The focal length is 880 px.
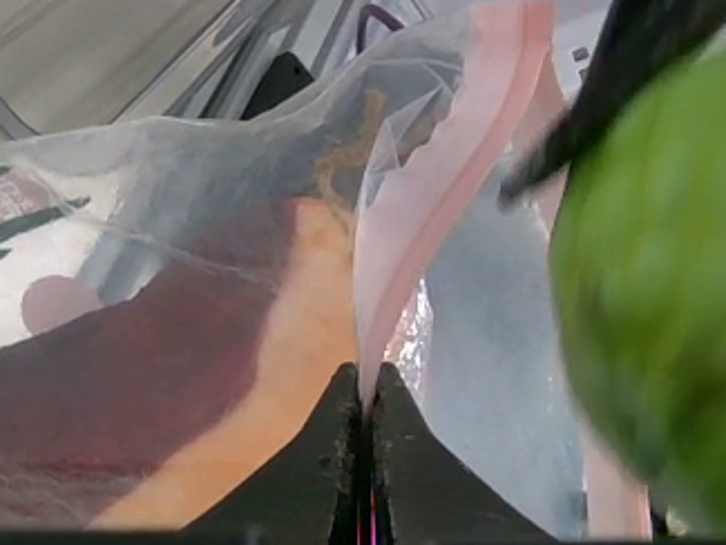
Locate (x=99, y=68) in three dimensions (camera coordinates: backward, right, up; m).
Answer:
(-0.466, -0.142, 0.111)

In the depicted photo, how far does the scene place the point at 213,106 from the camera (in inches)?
21.01

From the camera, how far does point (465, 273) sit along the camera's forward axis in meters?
0.730

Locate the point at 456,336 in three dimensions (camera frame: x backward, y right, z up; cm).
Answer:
(-69.7, 7.4, -4.9)

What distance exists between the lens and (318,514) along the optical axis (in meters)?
0.084

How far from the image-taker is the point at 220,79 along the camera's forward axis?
0.545 meters

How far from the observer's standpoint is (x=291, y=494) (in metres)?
0.090

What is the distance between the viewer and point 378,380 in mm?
135

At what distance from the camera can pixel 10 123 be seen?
404 millimetres

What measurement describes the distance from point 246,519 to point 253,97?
19.67 inches

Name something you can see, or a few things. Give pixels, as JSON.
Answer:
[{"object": "pink-red zipper", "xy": [438, 170]}]

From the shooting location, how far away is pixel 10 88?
0.416 m
